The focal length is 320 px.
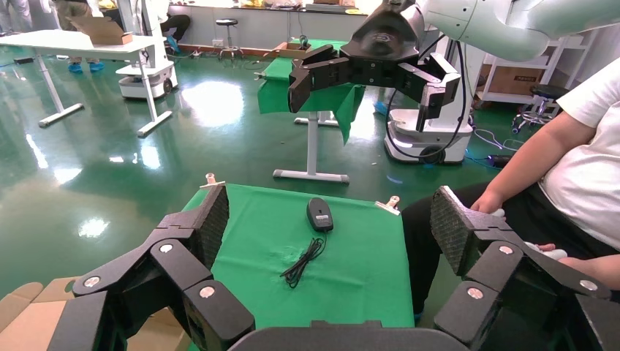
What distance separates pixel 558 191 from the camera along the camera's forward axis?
2.269ft

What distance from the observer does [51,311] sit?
0.599m

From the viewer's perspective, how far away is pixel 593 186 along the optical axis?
624 mm

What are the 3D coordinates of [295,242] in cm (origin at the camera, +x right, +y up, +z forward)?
(-3.8, -15.2, 76.8)

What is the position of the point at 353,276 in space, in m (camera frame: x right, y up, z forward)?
(0.093, -0.211, 0.694)

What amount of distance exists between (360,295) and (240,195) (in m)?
0.438

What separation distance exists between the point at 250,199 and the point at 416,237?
1.524 feet

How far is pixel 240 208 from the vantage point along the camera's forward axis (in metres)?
0.861

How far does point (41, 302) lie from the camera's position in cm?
61.8

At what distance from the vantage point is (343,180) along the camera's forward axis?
226.0 centimetres

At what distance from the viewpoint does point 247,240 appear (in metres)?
0.766

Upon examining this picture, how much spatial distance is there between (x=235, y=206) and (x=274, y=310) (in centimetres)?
33.4

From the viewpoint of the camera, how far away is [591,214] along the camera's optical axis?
0.627 meters

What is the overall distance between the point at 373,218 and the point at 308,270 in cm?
25.3

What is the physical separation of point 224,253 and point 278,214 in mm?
179

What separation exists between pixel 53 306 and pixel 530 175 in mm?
1055

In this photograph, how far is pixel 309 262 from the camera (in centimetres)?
71.8

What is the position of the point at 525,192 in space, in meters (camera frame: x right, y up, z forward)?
(0.525, -0.033, 0.773)
